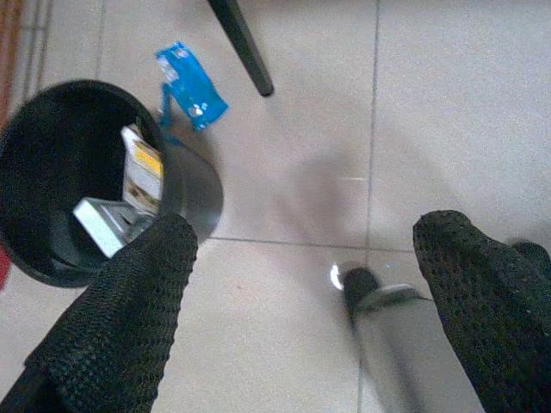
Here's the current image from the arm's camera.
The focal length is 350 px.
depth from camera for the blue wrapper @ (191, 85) approx. 23.2in
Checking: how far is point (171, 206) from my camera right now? approx. 15.8in
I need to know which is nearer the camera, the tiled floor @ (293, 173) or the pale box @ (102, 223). the pale box
